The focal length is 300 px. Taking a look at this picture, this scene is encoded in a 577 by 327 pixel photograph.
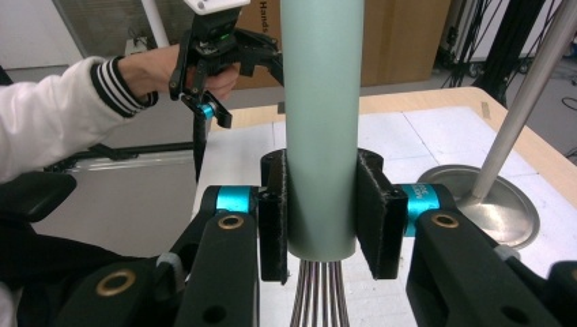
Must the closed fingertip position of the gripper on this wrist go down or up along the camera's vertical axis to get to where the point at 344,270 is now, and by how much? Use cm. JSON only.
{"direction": "down", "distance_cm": 11.2}

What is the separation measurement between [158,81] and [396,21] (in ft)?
6.07

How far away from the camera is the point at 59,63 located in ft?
8.92

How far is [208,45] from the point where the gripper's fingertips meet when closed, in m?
0.27

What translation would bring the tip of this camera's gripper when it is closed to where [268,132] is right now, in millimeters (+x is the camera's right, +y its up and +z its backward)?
(-43, 65, -430)

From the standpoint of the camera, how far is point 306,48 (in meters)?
0.09

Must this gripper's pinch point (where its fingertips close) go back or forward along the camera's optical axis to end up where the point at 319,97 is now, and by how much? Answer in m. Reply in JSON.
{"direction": "back", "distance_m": 0.023}

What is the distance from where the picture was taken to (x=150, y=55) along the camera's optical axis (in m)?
0.36

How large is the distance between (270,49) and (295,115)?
0.955ft

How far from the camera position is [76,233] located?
124.9cm

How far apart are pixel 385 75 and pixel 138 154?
1.67 metres

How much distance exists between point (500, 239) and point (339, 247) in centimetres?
34.1

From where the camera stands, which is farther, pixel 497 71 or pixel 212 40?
pixel 497 71

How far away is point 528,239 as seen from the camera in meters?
0.34

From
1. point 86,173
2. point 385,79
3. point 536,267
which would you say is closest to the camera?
point 536,267

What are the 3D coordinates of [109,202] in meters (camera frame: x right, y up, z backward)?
(-0.830, -0.178, -1.369)

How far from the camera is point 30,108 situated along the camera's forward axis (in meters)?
0.37

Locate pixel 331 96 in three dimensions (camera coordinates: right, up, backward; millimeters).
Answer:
(13, 21, -89)

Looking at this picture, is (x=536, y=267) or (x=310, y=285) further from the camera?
(x=536, y=267)

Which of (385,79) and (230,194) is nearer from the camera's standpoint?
(230,194)

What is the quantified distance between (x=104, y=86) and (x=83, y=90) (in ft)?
0.08

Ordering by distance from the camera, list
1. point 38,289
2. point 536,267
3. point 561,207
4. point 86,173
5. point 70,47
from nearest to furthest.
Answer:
point 536,267 < point 561,207 < point 38,289 < point 86,173 < point 70,47

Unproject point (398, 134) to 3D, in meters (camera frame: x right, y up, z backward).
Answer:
(0.192, 0.052, -0.513)

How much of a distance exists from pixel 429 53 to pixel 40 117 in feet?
7.12

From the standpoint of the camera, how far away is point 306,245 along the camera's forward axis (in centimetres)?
9.9

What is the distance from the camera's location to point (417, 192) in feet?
0.28

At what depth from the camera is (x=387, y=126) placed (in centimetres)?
53.3
